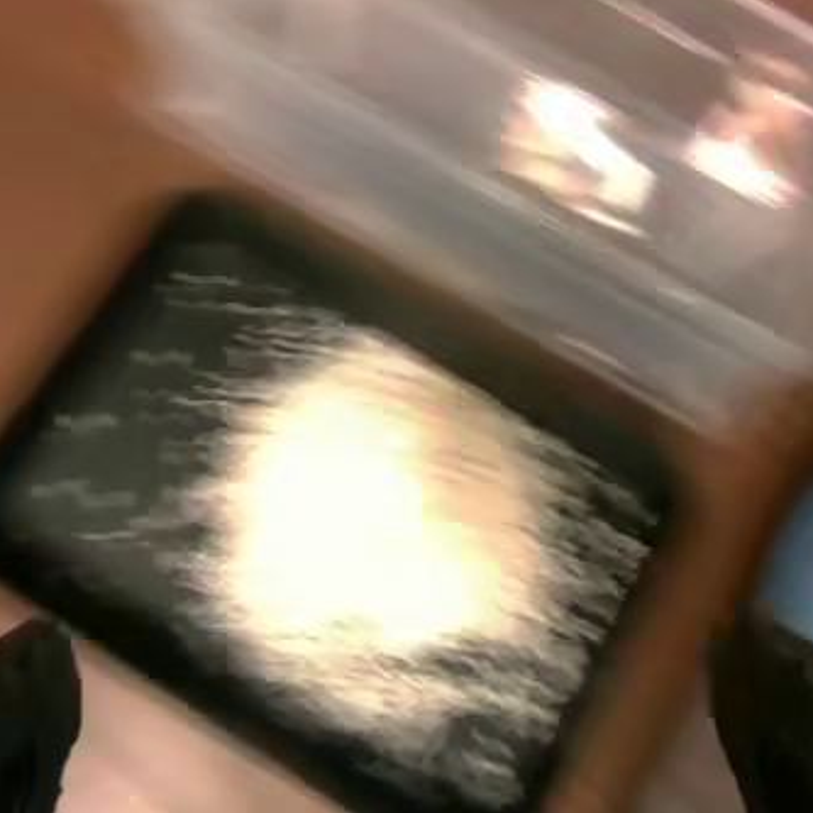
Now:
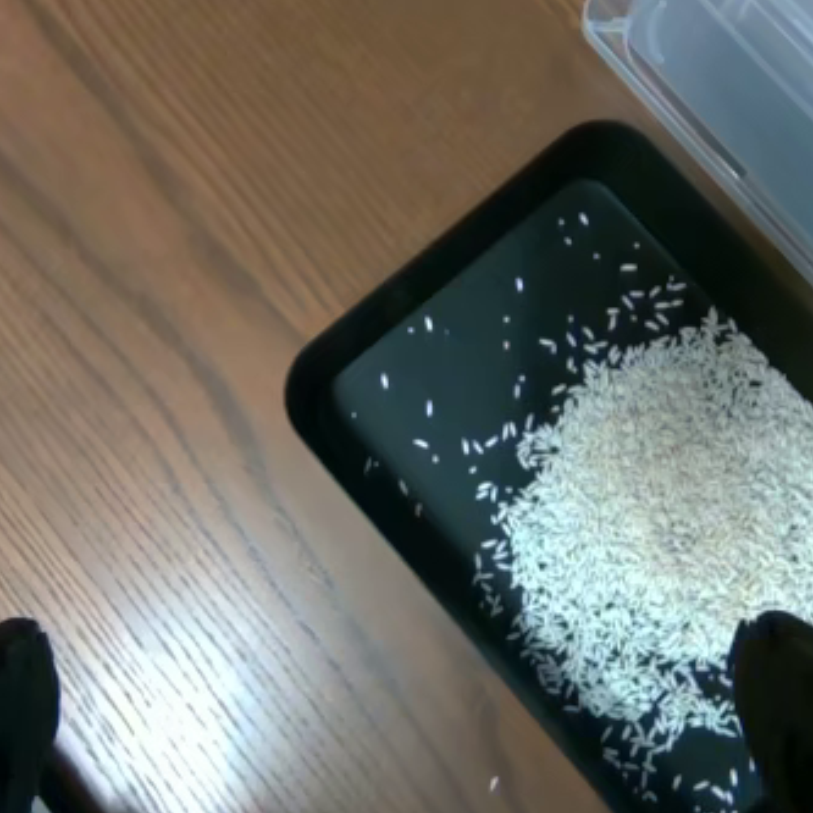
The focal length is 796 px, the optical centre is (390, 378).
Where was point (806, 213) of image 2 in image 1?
[405, 216]
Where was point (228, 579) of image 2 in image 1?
out of view
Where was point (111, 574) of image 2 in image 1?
out of view
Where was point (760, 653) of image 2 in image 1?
on the gripper
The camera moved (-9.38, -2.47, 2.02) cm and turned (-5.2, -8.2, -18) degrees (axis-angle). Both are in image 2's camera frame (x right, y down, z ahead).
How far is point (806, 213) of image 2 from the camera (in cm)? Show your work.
Match in image 1: (405, 216)
Lens distortion: small
Without the rotation = (405, 216) rotated by (5.2, 8.2, 18) degrees = (583, 168)
Disparity in x = 583 - 806 = -223 px
Pixels from centre = 583 - 390 = 193 px
Depth = (focal length × move right - pixels from centre × move ahead) / disparity = (796 × (-9.38) - 193 × 2.02) / (-223) = (-7466.48 - 389.86) / (-223) = -7856.34 / (-223) = 35.2 cm
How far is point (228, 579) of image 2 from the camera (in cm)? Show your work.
Match in image 1: out of view, so can't triangulate
Estimated depth ≈ 34.2 cm
